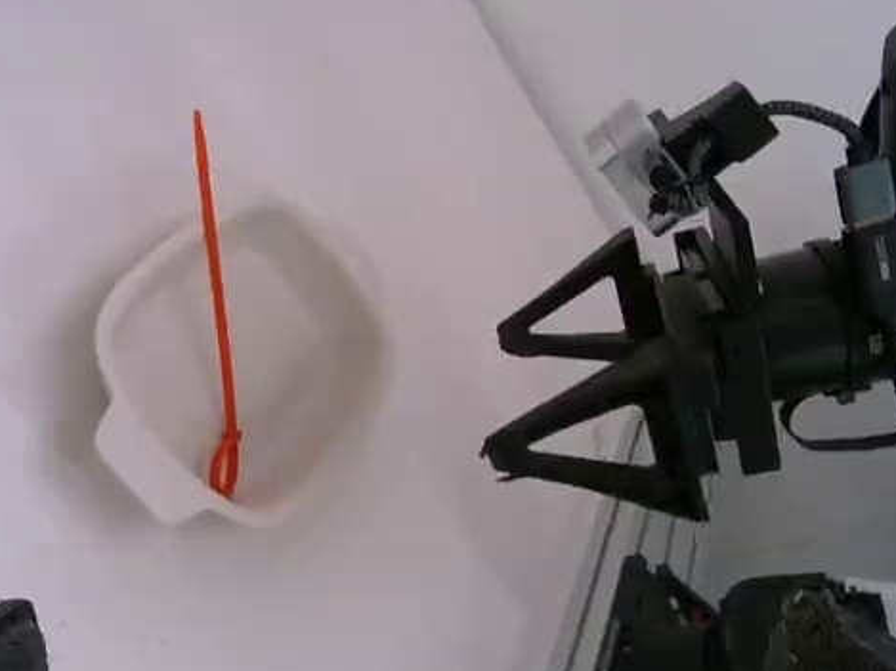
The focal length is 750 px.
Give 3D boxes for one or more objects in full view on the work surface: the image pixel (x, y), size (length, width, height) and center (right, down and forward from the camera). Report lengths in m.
- white bowl: [308, 343]; [0.209, 0.148, 0.042]; [-0.113, 0.017, 0.402] m

